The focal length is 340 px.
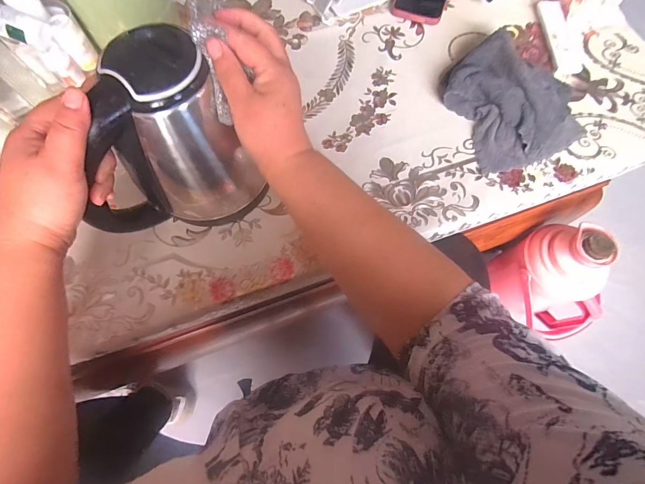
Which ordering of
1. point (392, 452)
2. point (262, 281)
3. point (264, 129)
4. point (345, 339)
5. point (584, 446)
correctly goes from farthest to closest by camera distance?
1. point (345, 339)
2. point (262, 281)
3. point (264, 129)
4. point (392, 452)
5. point (584, 446)

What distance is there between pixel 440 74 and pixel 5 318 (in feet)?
1.873

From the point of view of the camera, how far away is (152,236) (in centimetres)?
42.2

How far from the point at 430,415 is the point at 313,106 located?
41.4 cm

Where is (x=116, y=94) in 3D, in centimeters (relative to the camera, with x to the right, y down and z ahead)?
(-16.0, -11.4, 26.7)

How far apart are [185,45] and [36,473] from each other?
340 millimetres

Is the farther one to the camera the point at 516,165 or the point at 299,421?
the point at 516,165

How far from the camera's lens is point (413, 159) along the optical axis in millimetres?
466

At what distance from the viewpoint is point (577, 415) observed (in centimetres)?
17.8

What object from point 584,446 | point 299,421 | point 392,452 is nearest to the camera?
point 584,446

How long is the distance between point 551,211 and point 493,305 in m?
0.508

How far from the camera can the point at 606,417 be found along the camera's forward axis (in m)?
0.177

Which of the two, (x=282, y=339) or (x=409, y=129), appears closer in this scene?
(x=409, y=129)

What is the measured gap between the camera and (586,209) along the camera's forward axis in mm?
712

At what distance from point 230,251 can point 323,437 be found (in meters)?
0.249

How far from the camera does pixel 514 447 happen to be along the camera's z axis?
177 millimetres

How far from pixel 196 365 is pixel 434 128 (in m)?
0.743

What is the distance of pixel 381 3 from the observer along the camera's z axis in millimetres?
560

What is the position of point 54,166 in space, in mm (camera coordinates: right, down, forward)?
(-195, -55, 250)

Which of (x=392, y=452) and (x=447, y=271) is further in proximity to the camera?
(x=447, y=271)

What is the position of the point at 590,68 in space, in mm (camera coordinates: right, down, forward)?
(405, -263, 519)

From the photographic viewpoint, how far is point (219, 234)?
0.428m

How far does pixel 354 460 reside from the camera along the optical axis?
0.677ft
